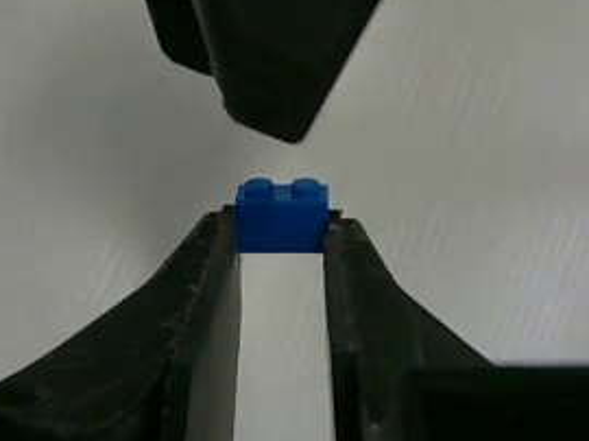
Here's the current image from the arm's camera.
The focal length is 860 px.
The distance from the camera to the point at (210, 398) is 10.6 cm.
Comparing the point at (430, 324) and the point at (374, 92), the smaller distance from the camera belongs to the point at (430, 324).
From the point at (385, 287) to the point at (544, 64) it is 31.1 cm.
The depth of the point at (369, 151) is 37.0 cm.
The actual distance between the point at (369, 151) and the point at (430, 324) is close to 27.7 cm.
Of the point at (513, 280) and the point at (385, 287), the one nearer the lens is the point at (385, 287).
Measured from the camera, the point at (544, 64) is 39.1 cm away.
Between the point at (210, 398) and the point at (374, 92), the distance is 28.4 cm.
